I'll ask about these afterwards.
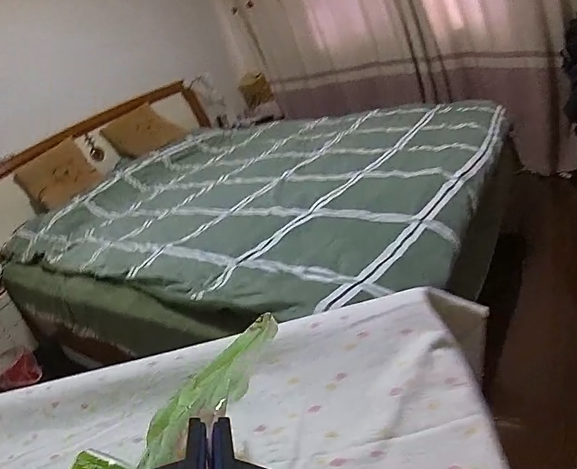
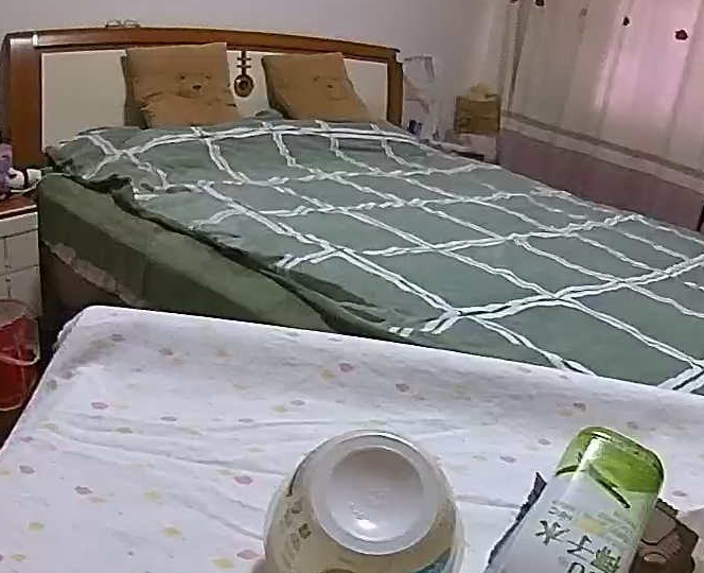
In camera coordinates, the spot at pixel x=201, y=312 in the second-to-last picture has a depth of 1.0 m.
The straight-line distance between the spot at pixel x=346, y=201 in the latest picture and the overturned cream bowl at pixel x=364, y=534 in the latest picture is 1.6 m.
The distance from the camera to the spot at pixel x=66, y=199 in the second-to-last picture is 2.1 m.
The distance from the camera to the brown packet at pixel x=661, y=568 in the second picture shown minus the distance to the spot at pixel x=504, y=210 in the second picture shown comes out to -1.7 m.
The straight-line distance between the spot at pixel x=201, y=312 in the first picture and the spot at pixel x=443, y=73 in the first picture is 2.4 m.
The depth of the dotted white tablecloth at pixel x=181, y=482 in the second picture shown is 0.3 m.
